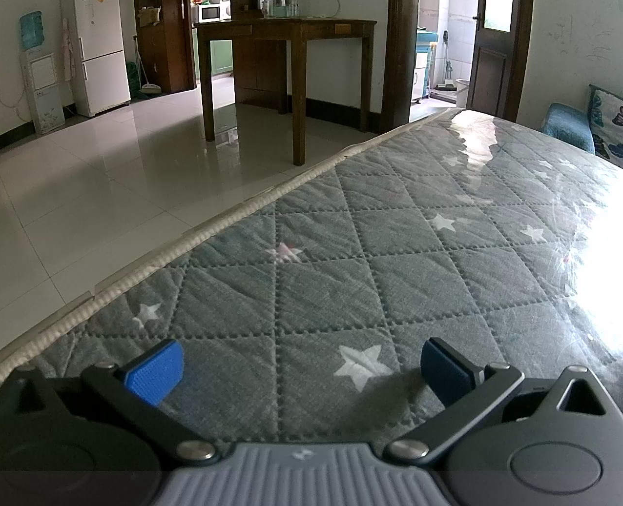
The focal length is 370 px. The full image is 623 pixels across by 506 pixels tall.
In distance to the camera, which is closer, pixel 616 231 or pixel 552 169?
pixel 616 231

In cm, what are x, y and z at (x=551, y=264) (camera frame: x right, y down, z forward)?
(16.5, 0.7, 21.2)

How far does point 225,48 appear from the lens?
3.233 meters

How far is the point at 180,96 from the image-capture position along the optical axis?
3272mm

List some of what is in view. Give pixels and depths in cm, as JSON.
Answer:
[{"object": "white fridge", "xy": [98, 47], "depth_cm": 263.6}, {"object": "wooden table", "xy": [290, 30], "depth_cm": 146.7}, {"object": "tiled floor", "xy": [51, 206], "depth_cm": 156.0}]

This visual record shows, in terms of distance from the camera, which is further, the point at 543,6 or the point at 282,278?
the point at 543,6

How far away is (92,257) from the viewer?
123.8 centimetres

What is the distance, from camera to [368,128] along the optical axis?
7.890 feet

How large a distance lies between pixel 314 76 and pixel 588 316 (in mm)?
2591

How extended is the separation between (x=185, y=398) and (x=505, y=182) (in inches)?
12.61

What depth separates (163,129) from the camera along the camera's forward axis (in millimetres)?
2445

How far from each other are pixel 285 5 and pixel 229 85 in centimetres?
162.2

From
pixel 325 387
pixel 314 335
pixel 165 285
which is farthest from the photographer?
pixel 165 285

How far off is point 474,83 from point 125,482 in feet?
9.881

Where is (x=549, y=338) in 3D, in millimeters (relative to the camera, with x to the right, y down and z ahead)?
(127, 45, 161)

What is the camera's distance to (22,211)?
152.7 centimetres

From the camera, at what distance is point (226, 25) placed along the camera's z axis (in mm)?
1644

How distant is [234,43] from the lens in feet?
8.713
